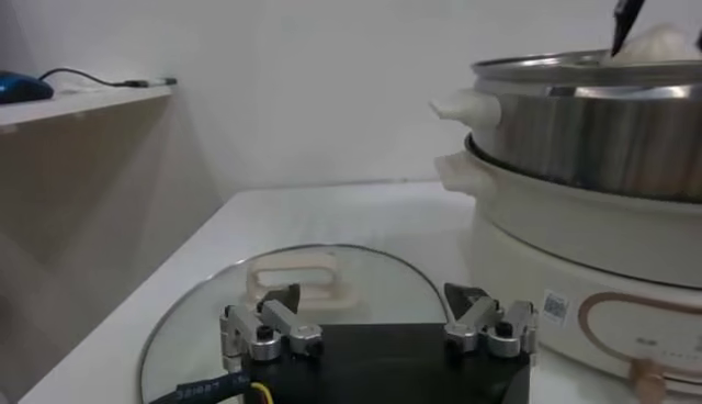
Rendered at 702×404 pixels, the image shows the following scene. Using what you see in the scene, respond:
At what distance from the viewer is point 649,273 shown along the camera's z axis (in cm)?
22.4

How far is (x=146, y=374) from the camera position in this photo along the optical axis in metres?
0.308

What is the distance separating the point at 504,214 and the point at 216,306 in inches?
11.88

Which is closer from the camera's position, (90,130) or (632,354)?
(632,354)

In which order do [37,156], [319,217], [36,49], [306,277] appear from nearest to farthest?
[306,277] < [319,217] < [36,49] < [37,156]

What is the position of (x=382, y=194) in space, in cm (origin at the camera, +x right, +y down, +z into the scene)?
(4.9, -1.9, 64.1)

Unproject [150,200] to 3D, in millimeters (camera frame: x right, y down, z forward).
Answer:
(-414, -10, 729)

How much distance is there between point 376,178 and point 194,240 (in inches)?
13.36

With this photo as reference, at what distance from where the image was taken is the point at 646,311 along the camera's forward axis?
0.755ft

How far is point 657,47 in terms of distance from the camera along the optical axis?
30.8cm

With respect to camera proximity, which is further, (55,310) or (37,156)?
(55,310)

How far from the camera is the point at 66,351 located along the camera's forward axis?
0.893 meters

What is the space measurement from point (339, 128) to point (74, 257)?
2.153 ft

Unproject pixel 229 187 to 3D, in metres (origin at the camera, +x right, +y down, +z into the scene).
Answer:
(-0.248, -0.036, 0.715)

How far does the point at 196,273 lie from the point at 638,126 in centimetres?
45.5

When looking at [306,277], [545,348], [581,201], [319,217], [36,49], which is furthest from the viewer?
[36,49]

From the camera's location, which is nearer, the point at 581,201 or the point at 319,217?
the point at 581,201

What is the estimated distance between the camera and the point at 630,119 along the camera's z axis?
0.651 feet

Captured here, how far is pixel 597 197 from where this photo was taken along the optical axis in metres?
0.220

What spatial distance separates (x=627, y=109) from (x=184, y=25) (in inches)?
25.70

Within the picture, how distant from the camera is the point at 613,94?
200mm

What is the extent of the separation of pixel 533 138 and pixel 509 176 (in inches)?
1.35

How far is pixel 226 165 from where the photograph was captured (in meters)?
0.699
